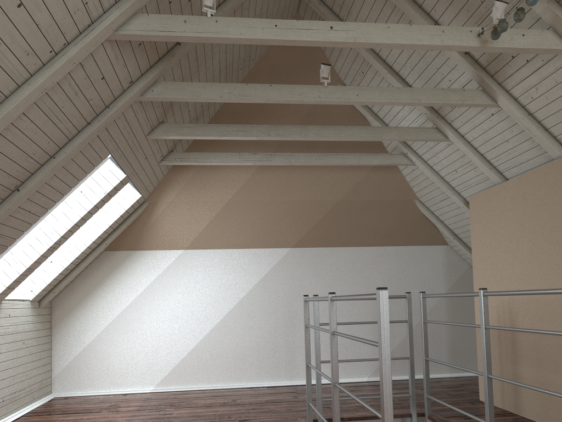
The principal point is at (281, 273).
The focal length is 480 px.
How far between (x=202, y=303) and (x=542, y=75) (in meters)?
3.17

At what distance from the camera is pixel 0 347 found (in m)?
3.33

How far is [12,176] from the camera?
224 cm

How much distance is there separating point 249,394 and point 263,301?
0.89 meters

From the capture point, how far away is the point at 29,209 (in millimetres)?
2630

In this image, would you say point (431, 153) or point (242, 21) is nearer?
point (242, 21)

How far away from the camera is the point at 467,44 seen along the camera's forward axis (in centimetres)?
211

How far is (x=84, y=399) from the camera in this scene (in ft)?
13.5

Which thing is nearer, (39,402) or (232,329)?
(39,402)

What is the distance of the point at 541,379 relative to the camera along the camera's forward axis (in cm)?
292

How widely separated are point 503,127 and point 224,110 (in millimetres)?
2068

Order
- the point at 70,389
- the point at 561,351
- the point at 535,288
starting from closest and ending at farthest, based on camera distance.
the point at 561,351, the point at 535,288, the point at 70,389

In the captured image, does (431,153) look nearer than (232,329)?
Yes

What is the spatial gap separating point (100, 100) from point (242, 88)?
2.40ft

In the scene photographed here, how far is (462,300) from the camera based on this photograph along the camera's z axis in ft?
15.7

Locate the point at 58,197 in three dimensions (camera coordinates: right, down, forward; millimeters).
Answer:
(-1289, -442, 2803)

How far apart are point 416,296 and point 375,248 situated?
2.03 feet

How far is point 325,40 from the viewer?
2033mm

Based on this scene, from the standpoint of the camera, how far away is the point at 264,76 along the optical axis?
12.3 feet

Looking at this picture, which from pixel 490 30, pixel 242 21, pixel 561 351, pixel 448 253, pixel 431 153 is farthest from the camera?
pixel 448 253

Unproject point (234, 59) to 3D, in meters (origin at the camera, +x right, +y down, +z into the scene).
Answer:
(-0.32, -1.45, 3.28)

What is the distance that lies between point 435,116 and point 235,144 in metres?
1.61

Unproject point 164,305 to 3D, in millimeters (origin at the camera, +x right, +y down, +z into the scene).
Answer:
(-1071, 295, 4454)
